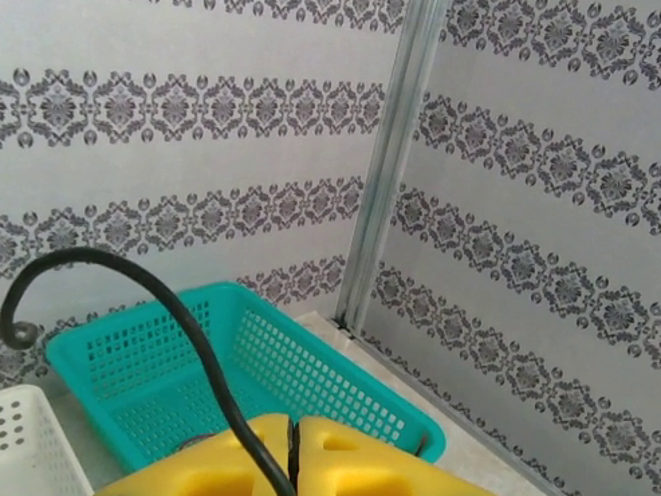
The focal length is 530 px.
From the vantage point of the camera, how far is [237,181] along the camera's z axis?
643 mm

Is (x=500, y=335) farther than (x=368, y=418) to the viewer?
Yes

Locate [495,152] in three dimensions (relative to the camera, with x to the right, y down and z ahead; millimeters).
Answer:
(206, -120, 681)

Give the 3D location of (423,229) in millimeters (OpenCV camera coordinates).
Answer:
(133, -26, 782)

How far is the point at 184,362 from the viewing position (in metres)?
0.663

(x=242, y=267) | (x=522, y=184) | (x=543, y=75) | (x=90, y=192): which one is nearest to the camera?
(x=90, y=192)

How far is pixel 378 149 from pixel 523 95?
213 millimetres

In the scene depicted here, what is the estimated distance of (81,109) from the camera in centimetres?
47.9

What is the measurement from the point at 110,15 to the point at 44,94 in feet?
0.304

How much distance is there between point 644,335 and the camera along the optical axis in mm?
594

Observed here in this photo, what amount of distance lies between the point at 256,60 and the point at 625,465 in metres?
0.628

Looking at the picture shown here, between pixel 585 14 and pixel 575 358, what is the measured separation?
0.389 meters

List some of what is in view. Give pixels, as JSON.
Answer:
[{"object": "single black cable", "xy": [158, 295]}]

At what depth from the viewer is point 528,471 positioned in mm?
690

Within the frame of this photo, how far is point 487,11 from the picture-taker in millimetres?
655

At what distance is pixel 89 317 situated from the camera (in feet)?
1.902

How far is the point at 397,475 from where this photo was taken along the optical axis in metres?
0.072

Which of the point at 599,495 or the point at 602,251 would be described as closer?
the point at 602,251
